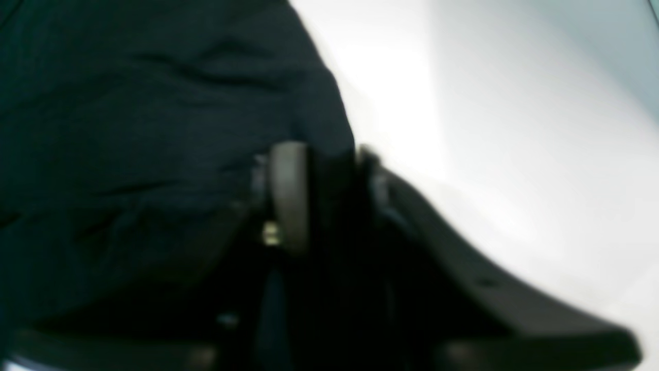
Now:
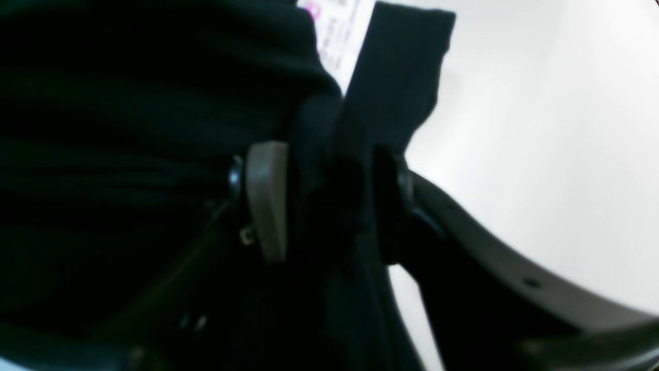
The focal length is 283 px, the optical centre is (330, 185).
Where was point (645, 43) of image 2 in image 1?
out of view
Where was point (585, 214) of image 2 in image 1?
out of view
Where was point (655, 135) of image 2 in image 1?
out of view
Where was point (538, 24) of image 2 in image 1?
out of view
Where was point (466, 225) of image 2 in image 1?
on the gripper
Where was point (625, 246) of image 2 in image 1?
out of view
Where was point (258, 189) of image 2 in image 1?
moved
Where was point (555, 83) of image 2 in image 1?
out of view
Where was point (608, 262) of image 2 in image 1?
out of view
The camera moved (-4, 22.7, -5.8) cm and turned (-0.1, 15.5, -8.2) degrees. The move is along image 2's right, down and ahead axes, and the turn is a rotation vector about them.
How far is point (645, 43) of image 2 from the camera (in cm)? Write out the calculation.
In image 1: out of view, so can't triangulate
Depth by eye ≈ 21.3 cm
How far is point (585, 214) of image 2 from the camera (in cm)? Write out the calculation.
In image 1: out of view, so can't triangulate
Depth by eye ≈ 18.0 cm
